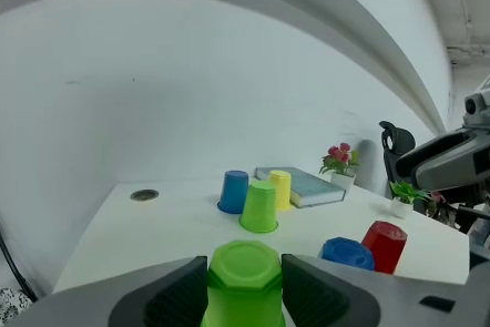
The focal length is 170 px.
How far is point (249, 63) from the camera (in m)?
0.465
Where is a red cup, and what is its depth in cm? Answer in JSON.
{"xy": [385, 239], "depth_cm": 14.8}
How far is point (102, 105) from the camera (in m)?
0.340
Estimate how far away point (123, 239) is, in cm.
21.7
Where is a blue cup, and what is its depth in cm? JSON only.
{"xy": [235, 188], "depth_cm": 32.5}
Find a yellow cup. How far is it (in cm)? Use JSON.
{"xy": [279, 179], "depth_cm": 35.5}
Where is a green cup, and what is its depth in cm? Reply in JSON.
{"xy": [259, 207], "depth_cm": 27.1}
